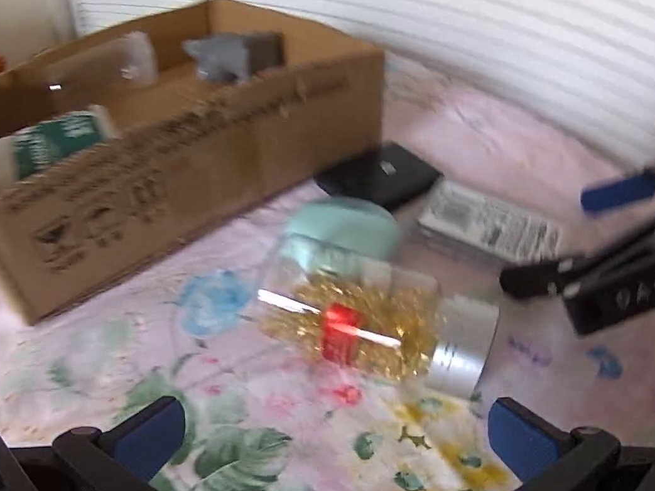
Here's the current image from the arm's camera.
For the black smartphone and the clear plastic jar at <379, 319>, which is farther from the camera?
The black smartphone.
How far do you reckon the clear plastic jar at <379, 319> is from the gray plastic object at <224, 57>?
25.8cm.
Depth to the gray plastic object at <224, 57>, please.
31.6cm.
